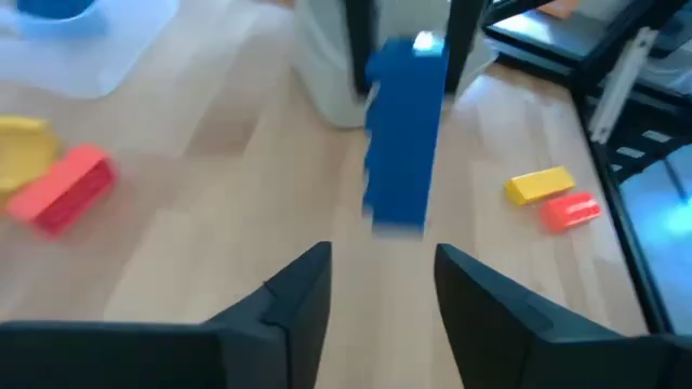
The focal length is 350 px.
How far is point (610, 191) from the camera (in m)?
0.450
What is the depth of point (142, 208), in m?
0.279
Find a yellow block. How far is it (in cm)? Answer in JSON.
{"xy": [532, 187], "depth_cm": 39.6}
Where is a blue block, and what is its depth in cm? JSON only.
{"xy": [407, 68], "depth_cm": 12.4}
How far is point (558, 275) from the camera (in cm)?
36.1
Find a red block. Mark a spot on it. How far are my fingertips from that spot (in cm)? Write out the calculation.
Where the fingertips would meet: pixel (381, 258), depth ≈ 11.0 cm
Red block: pixel (47, 205), depth ≈ 23.3 cm
Forward = object depth − fingertip depth = 23.3 − 11.0 = 12.3 cm
Right of the fingertips ≈ -21.4 cm
Down from the fingertips ≈ -1.4 cm
Total distance = √(forward² + right² + down²) = √(12.3² + (-21.4)² + (-1.4)²) = 24.7 cm
